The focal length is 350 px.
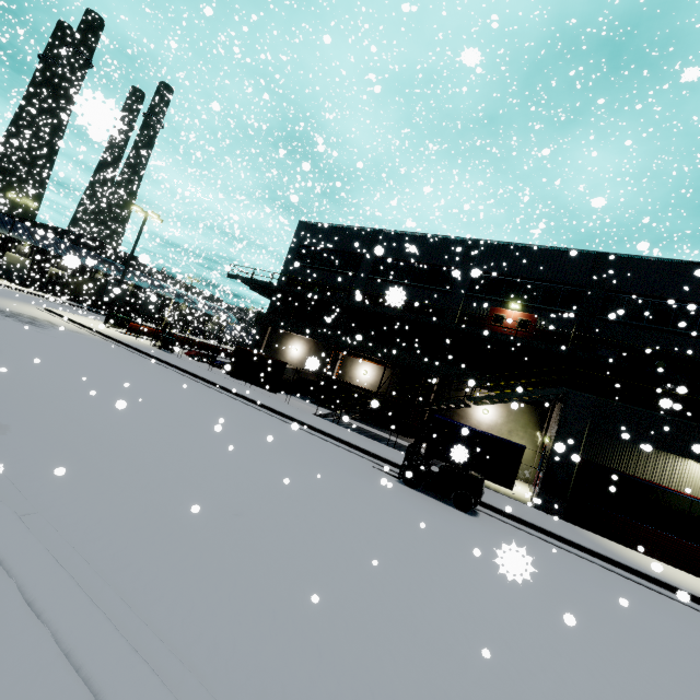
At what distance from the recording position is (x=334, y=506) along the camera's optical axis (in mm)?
7785

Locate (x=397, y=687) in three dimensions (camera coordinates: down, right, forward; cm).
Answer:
(346, 49, 359)

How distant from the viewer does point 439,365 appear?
77.4ft

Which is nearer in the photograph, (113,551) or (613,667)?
(113,551)

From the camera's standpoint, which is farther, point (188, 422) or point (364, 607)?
point (188, 422)

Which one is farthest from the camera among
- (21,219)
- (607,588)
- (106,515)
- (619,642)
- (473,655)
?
(21,219)

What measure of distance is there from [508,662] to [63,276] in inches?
2493

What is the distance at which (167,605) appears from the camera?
12.0 feet

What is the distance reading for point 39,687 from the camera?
2316 mm

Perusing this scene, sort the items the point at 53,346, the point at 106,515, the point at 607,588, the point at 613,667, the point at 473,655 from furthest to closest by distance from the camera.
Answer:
the point at 53,346 > the point at 607,588 > the point at 613,667 > the point at 106,515 > the point at 473,655

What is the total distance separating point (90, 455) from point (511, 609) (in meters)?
7.88

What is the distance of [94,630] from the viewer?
110 inches

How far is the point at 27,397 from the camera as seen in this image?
8164 mm

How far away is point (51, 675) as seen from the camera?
2.41m

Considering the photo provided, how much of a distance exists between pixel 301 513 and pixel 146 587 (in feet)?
11.3

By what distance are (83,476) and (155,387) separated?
882cm

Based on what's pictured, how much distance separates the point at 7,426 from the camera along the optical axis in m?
6.44

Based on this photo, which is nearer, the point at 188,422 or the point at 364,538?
the point at 364,538

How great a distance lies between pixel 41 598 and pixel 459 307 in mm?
24900

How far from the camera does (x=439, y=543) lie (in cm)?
777

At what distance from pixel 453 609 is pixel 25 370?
1259 centimetres

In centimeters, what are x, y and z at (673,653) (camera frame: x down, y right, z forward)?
(548, 583, 632)

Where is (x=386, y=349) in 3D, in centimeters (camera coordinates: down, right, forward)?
(-4, 266, 2542)
